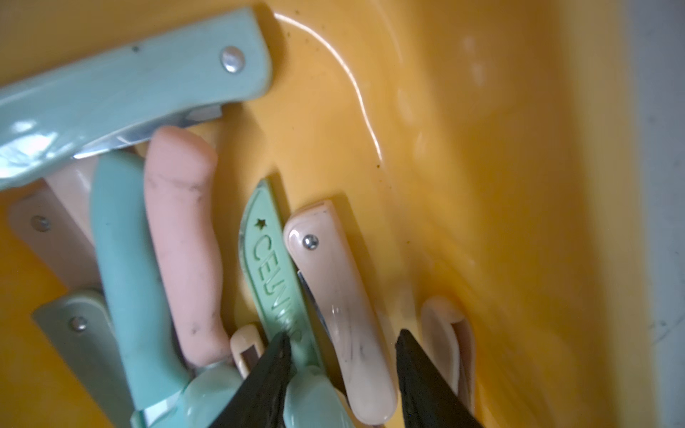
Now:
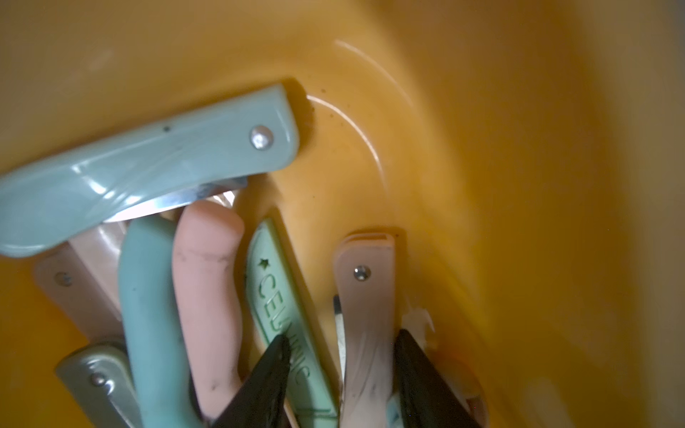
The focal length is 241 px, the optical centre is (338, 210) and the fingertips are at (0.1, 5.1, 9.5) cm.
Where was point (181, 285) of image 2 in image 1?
[154, 215]
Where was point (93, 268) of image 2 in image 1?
[73, 211]
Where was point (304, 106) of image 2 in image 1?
[275, 27]
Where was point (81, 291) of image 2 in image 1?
[61, 236]
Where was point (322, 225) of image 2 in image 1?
[303, 160]
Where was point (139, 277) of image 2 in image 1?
[112, 211]
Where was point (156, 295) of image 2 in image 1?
[132, 232]
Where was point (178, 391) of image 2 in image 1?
[158, 334]
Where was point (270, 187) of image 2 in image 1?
[251, 124]
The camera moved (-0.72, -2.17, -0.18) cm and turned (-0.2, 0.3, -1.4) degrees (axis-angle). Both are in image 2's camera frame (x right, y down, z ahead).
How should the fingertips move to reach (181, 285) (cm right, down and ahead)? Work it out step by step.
Same point in image 1: (154, 215)
Lens distortion: small
With the camera's turn undone = (154, 215) rotated by (0.2, -0.3, 1.4) degrees = (152, 210)
Parallax in y = 210 - 285 = -75 px
Pixels from centre = 210 - 210 = 0 px
Depth = (focal length × move down - pixels from centre × move ahead) / parallax = (241 × (-2.17) - 0 × (-0.18)) / (-75) = (-522.97 - 0) / (-75) = -522.97 / (-75) = 7.0 cm
Right of the camera ≈ -4.6 cm
Down from the camera ≈ 2.0 cm
Offset = (right, down, depth) - fingertips = (-4.6, 2.0, 7.0) - (0.1, 5.1, 9.5) = (-4.7, -3.1, -2.5) cm
Between the fingers? no
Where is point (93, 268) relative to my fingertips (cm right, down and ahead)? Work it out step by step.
Same point in image 1: (73, 211)
Lens distortion: small
With the camera's turn undone = (73, 211) rotated by (0.2, -0.3, 1.4) degrees = (70, 204)
Parallax in y = 204 - 268 = -64 px
Pixels from centre = 204 - 210 = -6 px
Depth = (focal length × move down - pixels from centre × move ahead) / parallax = (241 × (-2.17) - (-6) × (-0.18)) / (-64) = (-522.97 - 1.08) / (-64) = -524.05 / (-64) = 8.2 cm
Right of the camera ≈ -8.4 cm
Down from the camera ≈ 1.8 cm
Offset = (right, down, depth) - fingertips = (-8.4, 1.8, 8.2) - (0.1, 5.1, 9.5) = (-8.5, -3.3, -1.3) cm
Between the fingers? no
